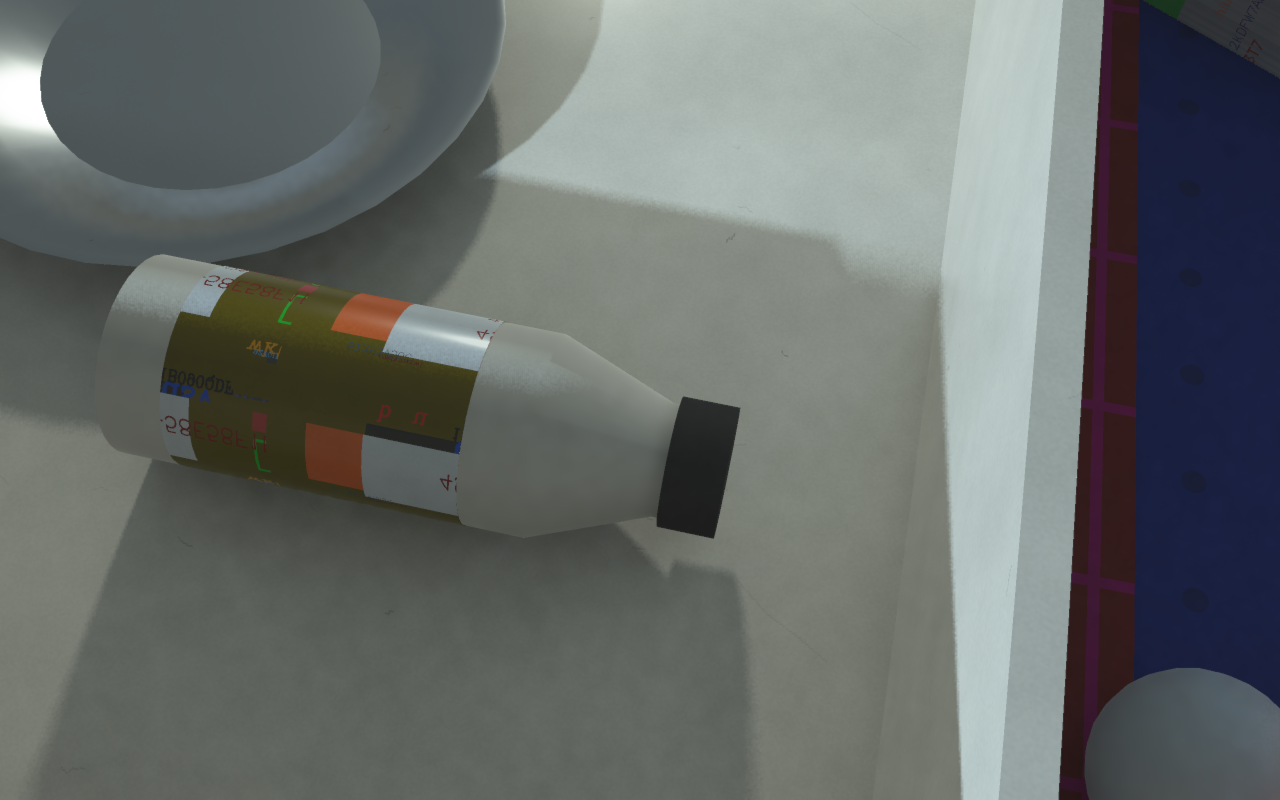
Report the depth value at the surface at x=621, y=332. 35.1 cm
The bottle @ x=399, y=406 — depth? 28.6 cm
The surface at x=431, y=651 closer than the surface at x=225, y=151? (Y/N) Y
